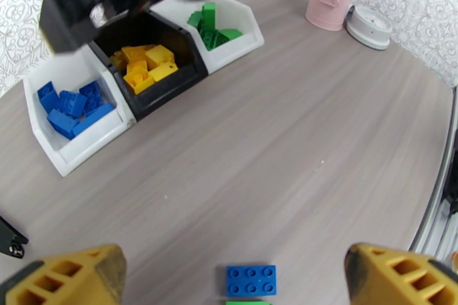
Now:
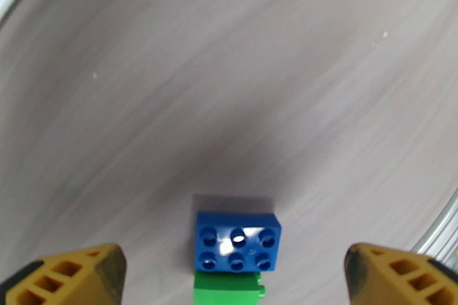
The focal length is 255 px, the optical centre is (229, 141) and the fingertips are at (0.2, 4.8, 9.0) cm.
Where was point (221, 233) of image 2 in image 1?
[240, 271]
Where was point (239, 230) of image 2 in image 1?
[251, 268]
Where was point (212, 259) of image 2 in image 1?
[236, 287]
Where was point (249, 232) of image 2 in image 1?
[257, 268]
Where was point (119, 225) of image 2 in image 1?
[172, 282]
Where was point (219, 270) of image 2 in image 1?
[241, 295]
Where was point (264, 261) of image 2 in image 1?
[268, 285]
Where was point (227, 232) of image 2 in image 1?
[244, 269]
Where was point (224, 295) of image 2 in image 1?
out of view
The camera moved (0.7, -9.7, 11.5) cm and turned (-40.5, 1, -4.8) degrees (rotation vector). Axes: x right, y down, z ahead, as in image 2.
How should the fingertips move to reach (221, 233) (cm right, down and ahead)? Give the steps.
Match in image 1: (240, 271)
Lens distortion: too large to triangulate
Depth by eye ≈ 13.1 cm
Right of the camera ≈ -0.4 cm
Down from the camera ≈ 5.0 cm
Offset = (right, down, depth) - fingertips = (-0.4, 5.0, 13.1) - (0.2, 4.8, 9.0) = (-0.6, 0.2, 4.1) cm
Is that point where the fingertips would close? no
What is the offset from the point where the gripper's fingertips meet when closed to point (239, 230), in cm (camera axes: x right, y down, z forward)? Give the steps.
Match in image 1: (251, 268)
Lens distortion: too large to triangulate
Depth by eye ≈ 13.1 cm
Right of the camera ≈ 0.5 cm
Down from the camera ≈ 4.8 cm
Offset = (right, down, depth) - fingertips = (0.5, 4.8, 13.1) - (0.2, 4.8, 9.0) = (0.3, 0.0, 4.1) cm
Is that point where the fingertips would close? no
